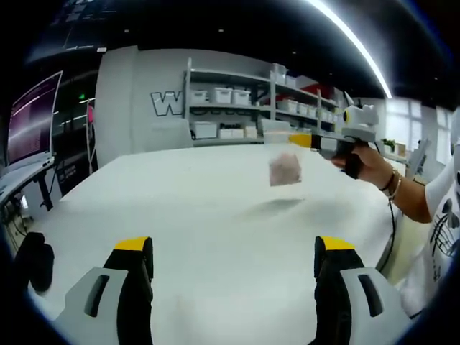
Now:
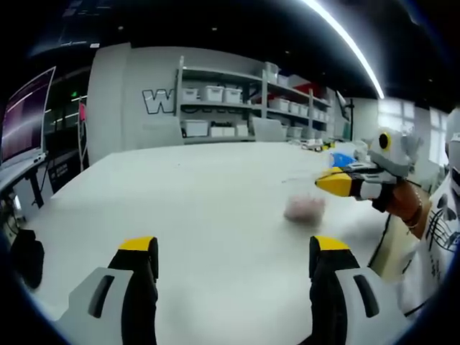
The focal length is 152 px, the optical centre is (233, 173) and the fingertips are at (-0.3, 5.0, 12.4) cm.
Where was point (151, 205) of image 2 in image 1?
[159, 209]
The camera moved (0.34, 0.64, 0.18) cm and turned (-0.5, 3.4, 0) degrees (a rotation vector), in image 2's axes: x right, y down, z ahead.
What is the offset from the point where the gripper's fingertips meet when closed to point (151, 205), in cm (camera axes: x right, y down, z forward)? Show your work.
In image 1: (159, 209)
Lens distortion: too large to triangulate
Depth by eye ≈ 28.0 cm
Right of the camera ≈ -17.1 cm
Down from the camera ≈ 6.7 cm
Offset = (right, down, depth) - fingertips = (-17.1, 6.7, 28.0) - (-0.3, 5.0, 12.4) = (-16.8, 1.7, 15.6) cm
Would the fingertips close on that exact spot? no
